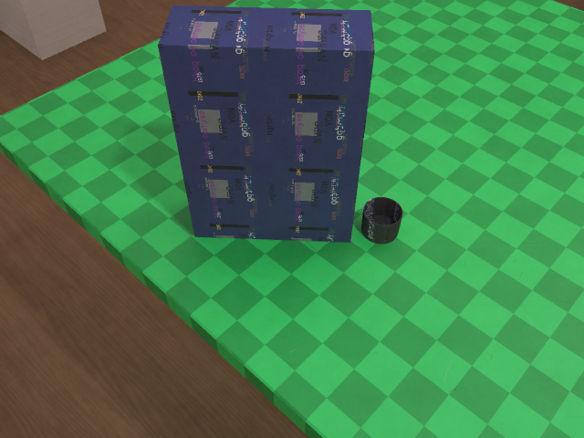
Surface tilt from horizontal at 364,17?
0 deg.
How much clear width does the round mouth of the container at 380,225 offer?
41 millimetres.
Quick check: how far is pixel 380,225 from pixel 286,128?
163 millimetres.
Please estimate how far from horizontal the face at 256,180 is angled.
90 deg.
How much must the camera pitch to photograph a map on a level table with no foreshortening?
42 deg.
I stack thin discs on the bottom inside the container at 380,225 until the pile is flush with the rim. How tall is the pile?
29 millimetres.
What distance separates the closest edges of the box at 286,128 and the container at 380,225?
12 millimetres.
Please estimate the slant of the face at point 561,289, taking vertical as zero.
90 deg.
